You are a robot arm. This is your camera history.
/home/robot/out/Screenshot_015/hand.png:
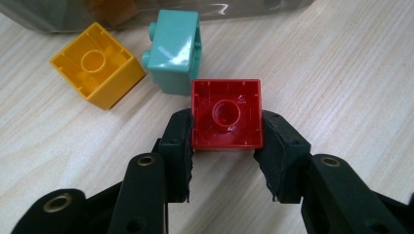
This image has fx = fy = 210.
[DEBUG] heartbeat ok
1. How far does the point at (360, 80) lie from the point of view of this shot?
Roughly 12.2 cm from the viewpoint.
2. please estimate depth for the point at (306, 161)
Depth: 7.0 cm.
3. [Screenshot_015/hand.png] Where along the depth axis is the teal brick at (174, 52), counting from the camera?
Close to 9.6 cm.
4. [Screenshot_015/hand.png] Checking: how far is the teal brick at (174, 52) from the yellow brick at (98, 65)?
My estimate is 4.7 cm.
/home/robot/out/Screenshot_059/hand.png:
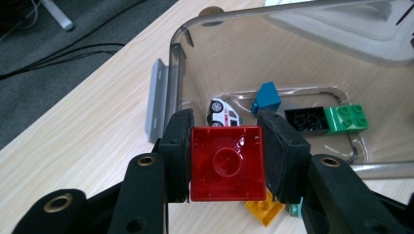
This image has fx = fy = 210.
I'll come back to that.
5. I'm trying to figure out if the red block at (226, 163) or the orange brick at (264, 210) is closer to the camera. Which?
That's the red block.
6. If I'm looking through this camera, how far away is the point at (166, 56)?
37.1 cm from the camera.
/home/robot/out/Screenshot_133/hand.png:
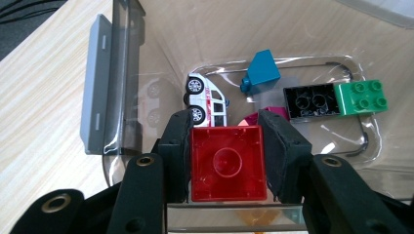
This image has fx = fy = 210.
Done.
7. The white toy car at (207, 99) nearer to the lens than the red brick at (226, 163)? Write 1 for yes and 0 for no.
0
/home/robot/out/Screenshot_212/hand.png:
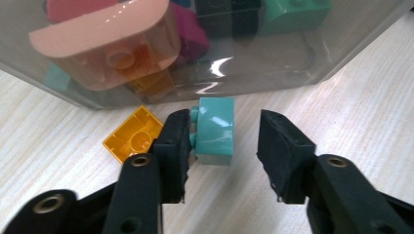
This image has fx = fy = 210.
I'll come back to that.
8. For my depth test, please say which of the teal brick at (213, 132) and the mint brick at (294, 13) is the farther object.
The teal brick is deeper.
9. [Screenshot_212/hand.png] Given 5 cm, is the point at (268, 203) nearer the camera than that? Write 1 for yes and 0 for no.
0
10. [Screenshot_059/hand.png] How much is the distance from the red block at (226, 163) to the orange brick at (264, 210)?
Approximately 17.8 cm.
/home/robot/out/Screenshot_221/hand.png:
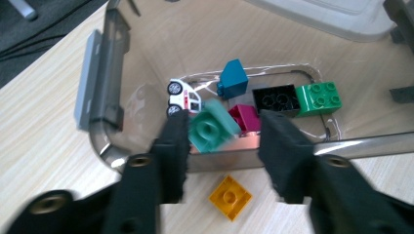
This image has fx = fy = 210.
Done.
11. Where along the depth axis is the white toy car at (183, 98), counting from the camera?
Roughly 22.8 cm from the viewpoint.
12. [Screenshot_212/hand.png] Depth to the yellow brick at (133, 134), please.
Looks like 13.0 cm.
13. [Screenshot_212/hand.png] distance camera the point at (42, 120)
15.5 cm, roughly.
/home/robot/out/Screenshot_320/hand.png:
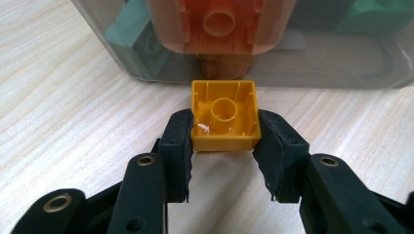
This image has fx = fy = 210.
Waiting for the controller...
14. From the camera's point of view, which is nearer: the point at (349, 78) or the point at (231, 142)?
The point at (231, 142) is nearer.
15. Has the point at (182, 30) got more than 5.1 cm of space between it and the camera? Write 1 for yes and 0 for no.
1
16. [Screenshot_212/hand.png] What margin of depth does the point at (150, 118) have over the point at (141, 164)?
My estimate is 5.7 cm.
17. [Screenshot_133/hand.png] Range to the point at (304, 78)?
Around 23.5 cm.
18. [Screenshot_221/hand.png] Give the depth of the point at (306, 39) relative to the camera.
Depth: 29.6 cm.
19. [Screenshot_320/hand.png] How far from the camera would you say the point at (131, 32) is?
It's about 9.4 cm away.
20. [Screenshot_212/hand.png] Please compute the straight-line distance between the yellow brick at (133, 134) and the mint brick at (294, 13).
I get 10.6 cm.
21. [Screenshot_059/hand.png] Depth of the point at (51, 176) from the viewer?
30.6 cm.
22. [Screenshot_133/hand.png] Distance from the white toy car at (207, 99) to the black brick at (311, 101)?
10.1 cm or so.
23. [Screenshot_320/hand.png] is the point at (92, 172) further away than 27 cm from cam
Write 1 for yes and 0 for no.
0
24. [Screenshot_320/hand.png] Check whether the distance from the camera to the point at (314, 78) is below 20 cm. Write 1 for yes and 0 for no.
1
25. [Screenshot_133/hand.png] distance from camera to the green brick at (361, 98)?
20.3 cm from the camera.
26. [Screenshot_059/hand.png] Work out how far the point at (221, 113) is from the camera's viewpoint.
That's 26.0 cm.
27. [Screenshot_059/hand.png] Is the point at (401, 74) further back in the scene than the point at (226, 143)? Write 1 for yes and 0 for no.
1
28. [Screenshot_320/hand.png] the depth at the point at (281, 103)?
13.1 cm.
